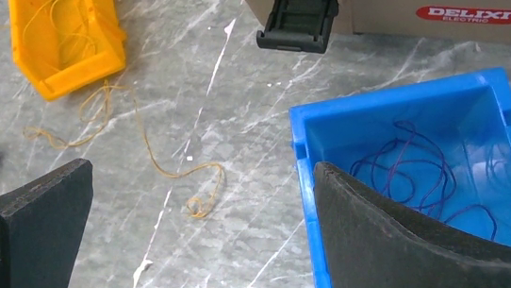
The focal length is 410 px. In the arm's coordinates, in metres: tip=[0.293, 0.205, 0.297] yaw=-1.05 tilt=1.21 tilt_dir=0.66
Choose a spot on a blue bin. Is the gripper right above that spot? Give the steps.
Blue bin: pixel (454, 114)
Where the gripper would land: (315, 221)
Gap right in the image ≈ 0.125 m
Gap up in the image ≈ 0.077 m
Image right, in the arm's axes = (cos(yaw), sin(yaw)) = (cos(-1.05), sin(-1.05)) = (0.498, -0.867)
Image up, in the arm's axes = (-sin(yaw), cos(yaw)) = (0.867, 0.498)
Move = gap right × image right + gap up × image up = 0.125 × (0.498, -0.867) + 0.077 × (0.867, 0.498) = (0.129, -0.070) m
Target = tip + move = (0.293, 0.205) + (0.129, -0.070) = (0.422, 0.135) m
Length of the move = √(0.129² + (-0.070)²) = 0.147 m
Lined up (within 0.02 m)? 0.147 ≥ 0.02, so no
